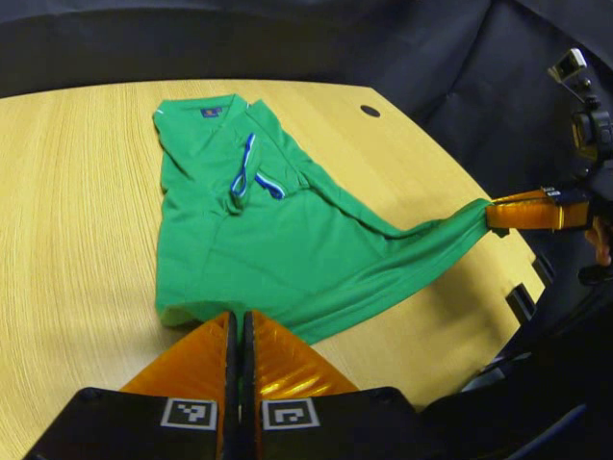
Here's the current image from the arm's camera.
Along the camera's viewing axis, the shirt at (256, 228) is 33.4 cm out.
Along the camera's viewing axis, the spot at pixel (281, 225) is 35.0 cm out.
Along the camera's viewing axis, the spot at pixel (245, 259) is 30.8 cm out.
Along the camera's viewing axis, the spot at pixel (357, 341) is 29.6 cm out.
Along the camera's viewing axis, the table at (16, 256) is 20.7 cm out.
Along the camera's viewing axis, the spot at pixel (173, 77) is 48.9 cm out.
